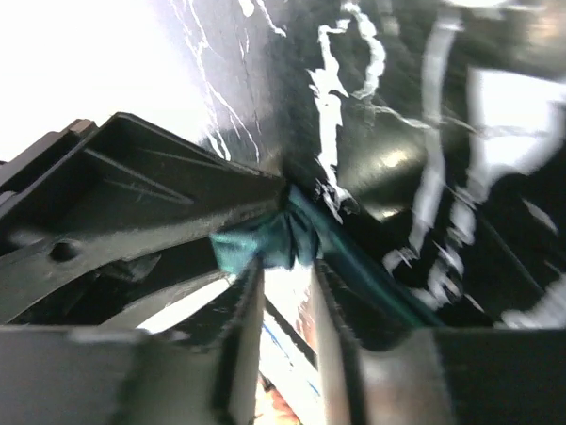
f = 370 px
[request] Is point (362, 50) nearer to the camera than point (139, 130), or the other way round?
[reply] point (362, 50)
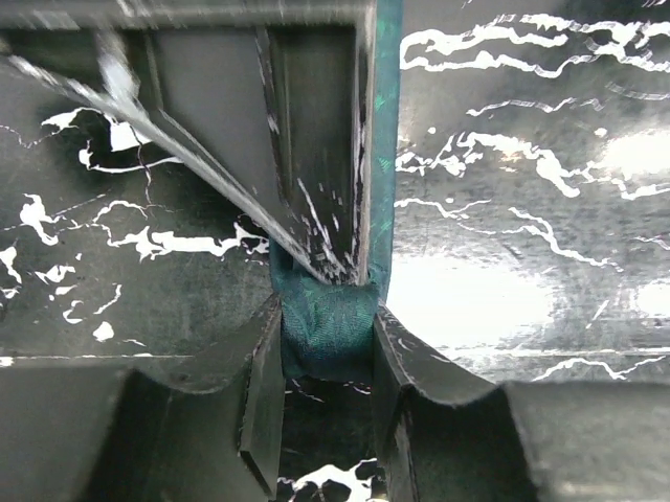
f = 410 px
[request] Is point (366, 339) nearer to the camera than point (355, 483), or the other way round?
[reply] point (366, 339)
